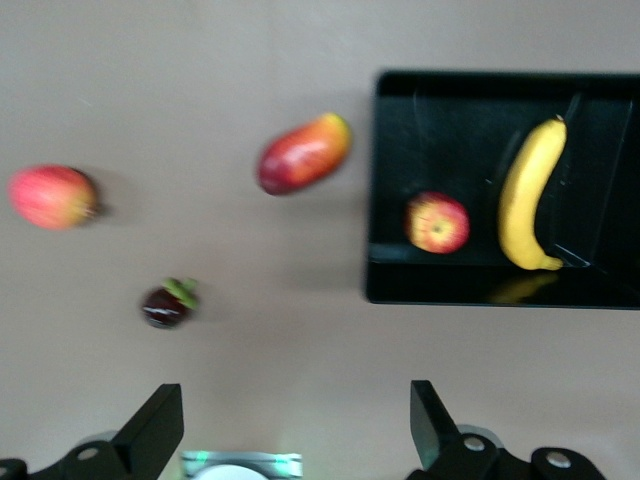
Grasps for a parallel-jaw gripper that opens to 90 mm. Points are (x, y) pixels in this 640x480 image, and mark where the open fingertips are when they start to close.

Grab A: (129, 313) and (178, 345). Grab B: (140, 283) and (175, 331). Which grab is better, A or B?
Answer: B

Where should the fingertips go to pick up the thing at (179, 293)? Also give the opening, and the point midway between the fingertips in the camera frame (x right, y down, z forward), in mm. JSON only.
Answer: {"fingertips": [[146, 283], [194, 319]], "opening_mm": 79, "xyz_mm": [-206, 77, 522]}

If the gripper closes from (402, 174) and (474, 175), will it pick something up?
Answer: No

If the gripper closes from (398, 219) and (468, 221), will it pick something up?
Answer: Yes

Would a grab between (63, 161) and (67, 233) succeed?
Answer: Yes

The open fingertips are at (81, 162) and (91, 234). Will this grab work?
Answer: No

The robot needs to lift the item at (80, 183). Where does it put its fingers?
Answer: [[39, 160], [75, 230]]

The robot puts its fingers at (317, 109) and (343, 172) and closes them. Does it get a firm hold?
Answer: Yes

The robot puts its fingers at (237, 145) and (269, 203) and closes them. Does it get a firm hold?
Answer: No

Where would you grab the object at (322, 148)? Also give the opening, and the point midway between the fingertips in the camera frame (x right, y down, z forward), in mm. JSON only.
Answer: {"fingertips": [[287, 121], [318, 188]], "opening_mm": 83, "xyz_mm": [-23, -103, 450]}

